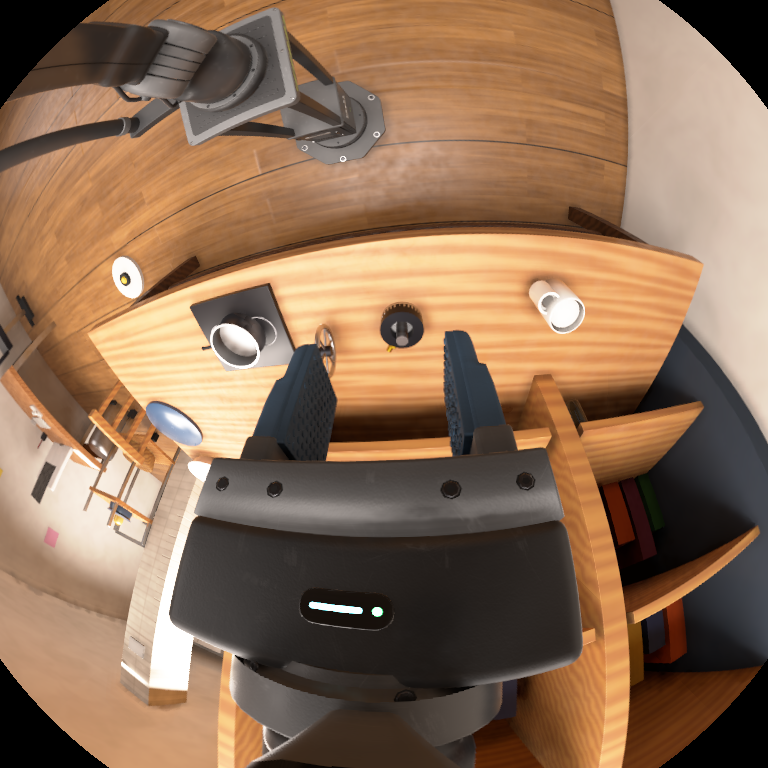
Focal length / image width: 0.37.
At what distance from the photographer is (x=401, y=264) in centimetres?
56.7

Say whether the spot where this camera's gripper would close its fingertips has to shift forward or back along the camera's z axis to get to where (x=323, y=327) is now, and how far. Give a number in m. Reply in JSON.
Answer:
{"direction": "forward", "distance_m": 0.496}

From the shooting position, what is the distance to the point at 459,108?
29.44 inches

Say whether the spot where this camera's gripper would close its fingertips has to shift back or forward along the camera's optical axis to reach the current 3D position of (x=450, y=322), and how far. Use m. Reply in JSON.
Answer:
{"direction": "forward", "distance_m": 0.534}

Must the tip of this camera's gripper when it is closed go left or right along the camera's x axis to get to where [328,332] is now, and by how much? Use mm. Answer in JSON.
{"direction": "left", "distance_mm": 136}

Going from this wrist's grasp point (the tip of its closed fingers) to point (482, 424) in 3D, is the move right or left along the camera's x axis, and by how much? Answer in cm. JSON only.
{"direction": "right", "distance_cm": 2.8}

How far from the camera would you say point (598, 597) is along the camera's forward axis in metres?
0.33

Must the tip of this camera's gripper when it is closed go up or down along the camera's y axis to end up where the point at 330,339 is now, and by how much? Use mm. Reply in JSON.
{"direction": "up", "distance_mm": 104}

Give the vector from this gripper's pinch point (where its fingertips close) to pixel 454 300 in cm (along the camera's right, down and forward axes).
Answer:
(16.2, -18.5, 49.1)

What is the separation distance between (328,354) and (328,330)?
66 mm

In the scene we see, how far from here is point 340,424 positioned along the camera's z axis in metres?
0.97

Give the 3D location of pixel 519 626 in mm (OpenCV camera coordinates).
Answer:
(25, 45, 35)

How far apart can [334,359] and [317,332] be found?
4.69 inches

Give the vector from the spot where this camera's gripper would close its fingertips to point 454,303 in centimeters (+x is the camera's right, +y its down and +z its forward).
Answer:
(16.3, -17.9, 49.6)

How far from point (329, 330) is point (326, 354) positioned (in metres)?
0.07

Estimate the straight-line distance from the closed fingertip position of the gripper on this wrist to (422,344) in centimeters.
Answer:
60.1

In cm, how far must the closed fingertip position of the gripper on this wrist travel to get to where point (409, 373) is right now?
66.3

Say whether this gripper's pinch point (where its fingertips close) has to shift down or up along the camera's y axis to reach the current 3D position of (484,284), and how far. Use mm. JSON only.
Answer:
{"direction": "up", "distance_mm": 217}

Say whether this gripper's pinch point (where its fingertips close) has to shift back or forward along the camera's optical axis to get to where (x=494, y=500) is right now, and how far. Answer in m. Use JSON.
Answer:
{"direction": "back", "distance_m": 0.075}

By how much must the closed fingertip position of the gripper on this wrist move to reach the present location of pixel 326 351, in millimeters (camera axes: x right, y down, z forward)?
(-132, -68, 511)
